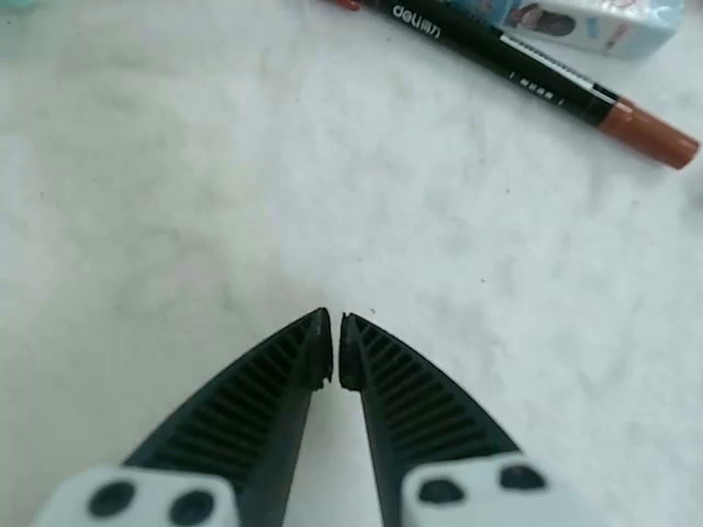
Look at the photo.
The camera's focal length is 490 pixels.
From where this photo was taken, how far away is the point at column 15, row 147? Answer in inches. Roughly is fine. Leave out the unit.
7

Let me know the depth of the point at column 406, row 68. Answer in inches. Roughly is fine. Leave out the unit.
7

Can you tell how far the point at column 252, row 23 is from the camera? Answer in inches. Roughly is fine. Leave out the unit.
7

